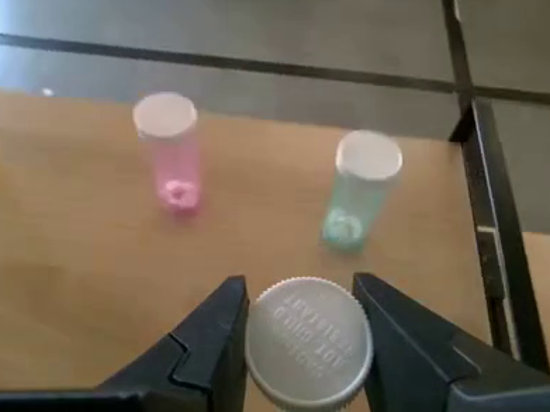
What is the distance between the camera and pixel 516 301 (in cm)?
18.5

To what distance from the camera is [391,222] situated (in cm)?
24.3

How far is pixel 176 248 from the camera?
9.07 inches

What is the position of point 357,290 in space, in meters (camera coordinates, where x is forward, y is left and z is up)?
(0.098, -0.018, -0.018)

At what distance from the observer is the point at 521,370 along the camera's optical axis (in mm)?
64

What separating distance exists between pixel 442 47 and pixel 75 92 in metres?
1.578

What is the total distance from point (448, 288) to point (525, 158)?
1676mm

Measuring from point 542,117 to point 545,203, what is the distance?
0.444 metres

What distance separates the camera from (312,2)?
222.1 cm

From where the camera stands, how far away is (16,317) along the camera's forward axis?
20.1cm

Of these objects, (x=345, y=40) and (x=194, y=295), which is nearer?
(x=194, y=295)

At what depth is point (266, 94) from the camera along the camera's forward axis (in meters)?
1.813

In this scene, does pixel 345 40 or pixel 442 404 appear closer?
pixel 442 404

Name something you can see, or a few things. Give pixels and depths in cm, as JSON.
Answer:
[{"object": "shelf", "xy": [83, 286], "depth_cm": 21.2}]

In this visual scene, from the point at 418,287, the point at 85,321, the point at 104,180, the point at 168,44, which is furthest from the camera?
the point at 168,44

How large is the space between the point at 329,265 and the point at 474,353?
159 millimetres

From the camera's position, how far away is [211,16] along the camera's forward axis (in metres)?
2.111

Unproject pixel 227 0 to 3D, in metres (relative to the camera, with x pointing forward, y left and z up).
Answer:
(2.194, 0.232, 0.986)
